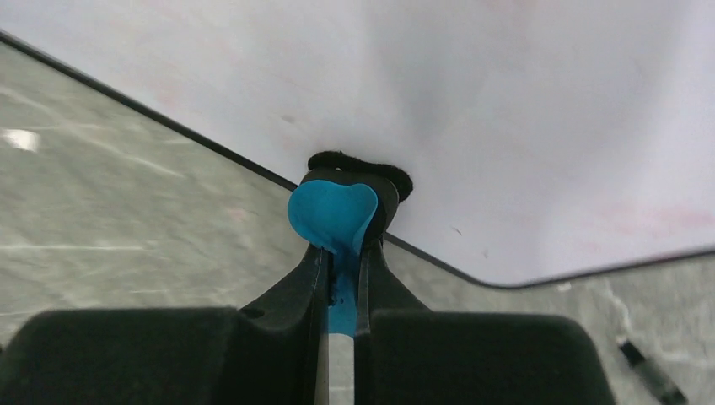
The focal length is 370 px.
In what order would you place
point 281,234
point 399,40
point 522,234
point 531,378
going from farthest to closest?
point 522,234, point 281,234, point 399,40, point 531,378

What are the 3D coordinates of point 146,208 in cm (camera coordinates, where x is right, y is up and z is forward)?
(-9.2, -0.3, 15.4)

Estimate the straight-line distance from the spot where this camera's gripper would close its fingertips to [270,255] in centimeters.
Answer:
4.6

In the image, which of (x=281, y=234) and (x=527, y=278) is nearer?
(x=281, y=234)

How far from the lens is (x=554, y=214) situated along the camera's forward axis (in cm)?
18.7

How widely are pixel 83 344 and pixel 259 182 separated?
0.415ft

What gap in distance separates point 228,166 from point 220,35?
0.164ft

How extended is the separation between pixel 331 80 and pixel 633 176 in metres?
0.159

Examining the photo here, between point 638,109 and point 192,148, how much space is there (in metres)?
0.198

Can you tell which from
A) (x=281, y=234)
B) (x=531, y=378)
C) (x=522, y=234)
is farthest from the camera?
(x=522, y=234)

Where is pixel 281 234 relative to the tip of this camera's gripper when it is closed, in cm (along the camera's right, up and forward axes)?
(-3.2, 0.3, 1.9)

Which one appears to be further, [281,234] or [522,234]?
[522,234]

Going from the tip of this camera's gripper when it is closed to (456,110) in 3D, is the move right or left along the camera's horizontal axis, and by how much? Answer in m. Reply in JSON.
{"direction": "right", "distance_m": 0.045}

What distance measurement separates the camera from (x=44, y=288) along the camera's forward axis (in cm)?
16.3

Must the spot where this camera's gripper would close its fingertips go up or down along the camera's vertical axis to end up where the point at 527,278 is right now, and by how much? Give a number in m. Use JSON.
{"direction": "down", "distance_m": 0.025}

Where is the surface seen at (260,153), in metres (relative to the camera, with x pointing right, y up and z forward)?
(-0.043, 0.019, 0.151)

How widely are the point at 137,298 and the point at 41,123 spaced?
8.5 cm

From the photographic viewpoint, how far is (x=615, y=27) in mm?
149

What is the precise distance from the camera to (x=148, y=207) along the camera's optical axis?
153 millimetres

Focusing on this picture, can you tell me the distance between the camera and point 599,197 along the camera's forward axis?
7.34 inches

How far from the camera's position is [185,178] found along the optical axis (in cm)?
15.0

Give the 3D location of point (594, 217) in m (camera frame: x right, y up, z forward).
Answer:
(0.122, -0.009, 0.191)

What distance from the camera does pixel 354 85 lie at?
14.4cm

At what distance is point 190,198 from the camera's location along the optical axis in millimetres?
155

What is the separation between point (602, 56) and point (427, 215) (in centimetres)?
10.1

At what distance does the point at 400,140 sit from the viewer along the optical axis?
157 mm
